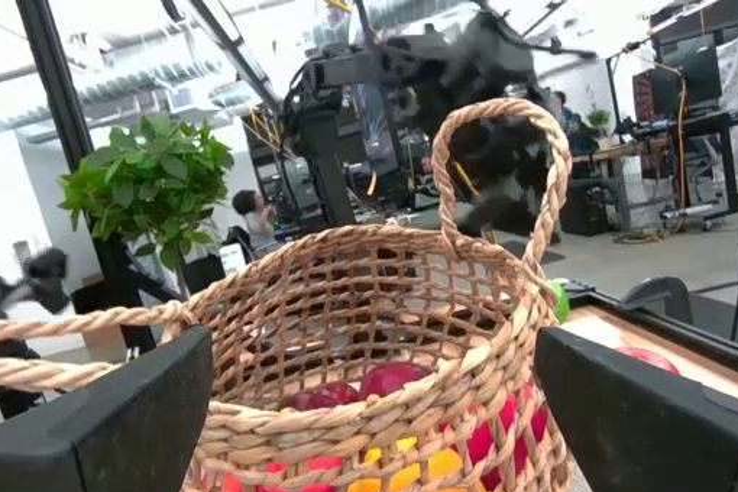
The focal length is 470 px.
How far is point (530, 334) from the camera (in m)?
0.247
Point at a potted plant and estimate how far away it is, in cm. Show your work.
Pixel: (143, 188)
Edge pixels: (122, 237), (189, 125)
Span in the image = √((189 - 122)² + (237 - 125)²) = 131 px
Actual span ≈ 17.6 cm
Distance from the camera = focal length · actual span / span in the image = 470 · 17.6 / 131 = 63.1 cm
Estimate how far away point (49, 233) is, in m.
5.151
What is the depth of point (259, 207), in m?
4.167
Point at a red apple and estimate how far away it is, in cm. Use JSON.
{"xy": [391, 375], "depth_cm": 47.2}
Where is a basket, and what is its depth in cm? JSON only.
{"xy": [375, 294], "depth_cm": 47.8}
